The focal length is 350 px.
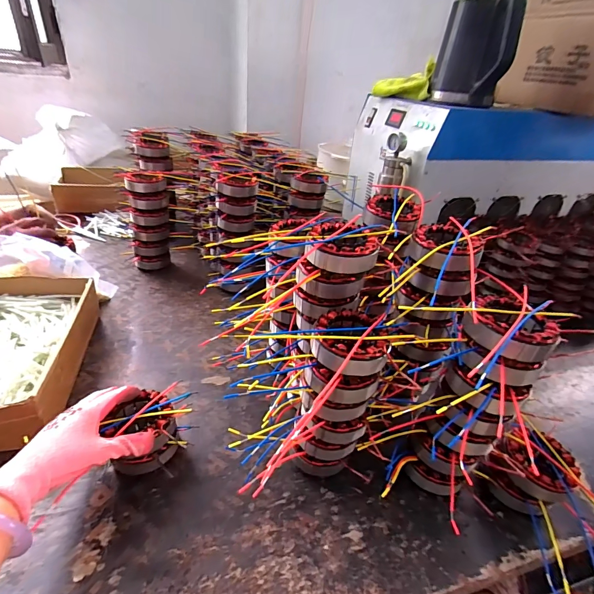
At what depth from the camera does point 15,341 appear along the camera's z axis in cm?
55.5

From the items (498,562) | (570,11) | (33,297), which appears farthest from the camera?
(570,11)

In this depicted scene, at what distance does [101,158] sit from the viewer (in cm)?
131.2

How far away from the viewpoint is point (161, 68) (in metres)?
1.66

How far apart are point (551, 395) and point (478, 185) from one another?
506mm

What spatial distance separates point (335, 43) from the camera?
1572 millimetres

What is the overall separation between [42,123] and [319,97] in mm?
1202

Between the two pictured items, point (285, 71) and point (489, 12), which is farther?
point (285, 71)

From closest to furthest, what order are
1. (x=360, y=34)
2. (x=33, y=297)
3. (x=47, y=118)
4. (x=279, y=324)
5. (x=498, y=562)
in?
(x=498, y=562) < (x=279, y=324) < (x=33, y=297) < (x=47, y=118) < (x=360, y=34)

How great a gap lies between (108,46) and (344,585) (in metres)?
2.04

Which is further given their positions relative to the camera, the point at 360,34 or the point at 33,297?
the point at 360,34

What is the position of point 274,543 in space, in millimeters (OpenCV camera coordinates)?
(-26, 285, 401)

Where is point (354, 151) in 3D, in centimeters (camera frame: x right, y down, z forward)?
(17.4, -44.4, 106.0)

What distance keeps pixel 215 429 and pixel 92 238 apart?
73.3 centimetres

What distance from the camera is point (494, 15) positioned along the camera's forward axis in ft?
2.28

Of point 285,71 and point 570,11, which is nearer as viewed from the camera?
point 570,11

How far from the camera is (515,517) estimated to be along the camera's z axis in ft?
1.44

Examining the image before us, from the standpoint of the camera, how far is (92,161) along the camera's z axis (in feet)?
4.23

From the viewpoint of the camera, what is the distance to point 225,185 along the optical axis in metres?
0.70

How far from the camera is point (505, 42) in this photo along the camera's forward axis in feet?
2.24

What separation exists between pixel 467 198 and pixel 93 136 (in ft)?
4.36

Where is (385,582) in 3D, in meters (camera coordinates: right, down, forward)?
(0.097, 0.312, 0.380)

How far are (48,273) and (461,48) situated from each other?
0.98 meters
